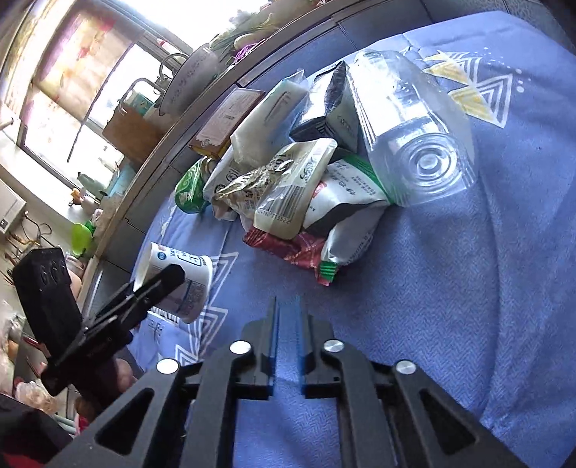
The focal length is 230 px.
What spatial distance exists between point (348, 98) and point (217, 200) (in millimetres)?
161

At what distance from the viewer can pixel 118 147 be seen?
107.1cm

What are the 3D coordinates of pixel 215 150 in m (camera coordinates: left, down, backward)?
(0.096, -0.111, -0.285)

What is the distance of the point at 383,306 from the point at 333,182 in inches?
3.34

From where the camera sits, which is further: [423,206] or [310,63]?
[310,63]

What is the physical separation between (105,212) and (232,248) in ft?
3.959

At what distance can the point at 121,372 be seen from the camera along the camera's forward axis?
14.1cm

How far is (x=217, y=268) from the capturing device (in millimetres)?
274

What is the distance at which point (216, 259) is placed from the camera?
28.5cm

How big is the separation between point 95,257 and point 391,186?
1431 millimetres

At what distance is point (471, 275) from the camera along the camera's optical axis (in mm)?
99

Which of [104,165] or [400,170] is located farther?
[104,165]

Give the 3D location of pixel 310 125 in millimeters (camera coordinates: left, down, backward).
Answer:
(-19, -92, -181)

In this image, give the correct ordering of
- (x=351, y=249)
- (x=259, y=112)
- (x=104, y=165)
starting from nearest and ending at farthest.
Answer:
(x=351, y=249) → (x=259, y=112) → (x=104, y=165)

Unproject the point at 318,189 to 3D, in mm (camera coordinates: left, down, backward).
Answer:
(-20, -28, -147)

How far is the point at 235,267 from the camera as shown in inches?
9.86

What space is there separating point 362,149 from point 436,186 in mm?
96

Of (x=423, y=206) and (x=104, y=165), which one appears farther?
(x=104, y=165)

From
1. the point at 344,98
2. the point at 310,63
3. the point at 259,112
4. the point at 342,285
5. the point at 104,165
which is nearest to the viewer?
the point at 342,285

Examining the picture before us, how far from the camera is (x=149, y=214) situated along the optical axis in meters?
0.889

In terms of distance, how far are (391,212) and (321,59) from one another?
697mm

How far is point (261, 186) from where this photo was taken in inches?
7.27

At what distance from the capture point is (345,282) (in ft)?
0.508
